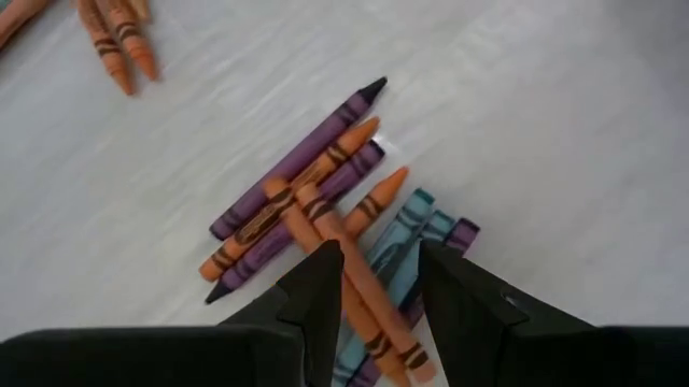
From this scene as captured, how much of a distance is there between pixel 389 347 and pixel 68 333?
109 millimetres

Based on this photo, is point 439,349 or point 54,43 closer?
point 439,349

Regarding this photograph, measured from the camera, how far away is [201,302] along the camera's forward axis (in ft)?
0.46

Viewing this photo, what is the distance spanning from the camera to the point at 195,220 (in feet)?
0.47

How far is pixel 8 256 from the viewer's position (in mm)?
150

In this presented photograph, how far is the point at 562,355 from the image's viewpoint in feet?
0.15

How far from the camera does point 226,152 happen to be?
5.69 inches

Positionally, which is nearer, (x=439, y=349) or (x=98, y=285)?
(x=439, y=349)

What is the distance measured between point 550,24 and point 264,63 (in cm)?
11.7

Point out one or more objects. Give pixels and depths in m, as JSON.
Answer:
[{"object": "orange crayon", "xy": [360, 289], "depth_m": 0.127}]

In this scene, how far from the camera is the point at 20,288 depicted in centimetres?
14.8

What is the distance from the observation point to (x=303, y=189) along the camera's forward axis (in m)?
0.13

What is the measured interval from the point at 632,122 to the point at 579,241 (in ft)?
0.17

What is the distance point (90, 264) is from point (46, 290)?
0.074ft

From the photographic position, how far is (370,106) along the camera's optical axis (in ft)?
0.46

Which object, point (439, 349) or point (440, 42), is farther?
point (440, 42)

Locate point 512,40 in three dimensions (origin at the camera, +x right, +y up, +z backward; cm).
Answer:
(6.6, 6.3, -13.8)

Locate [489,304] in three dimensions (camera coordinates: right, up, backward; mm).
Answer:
(27, -20, -65)
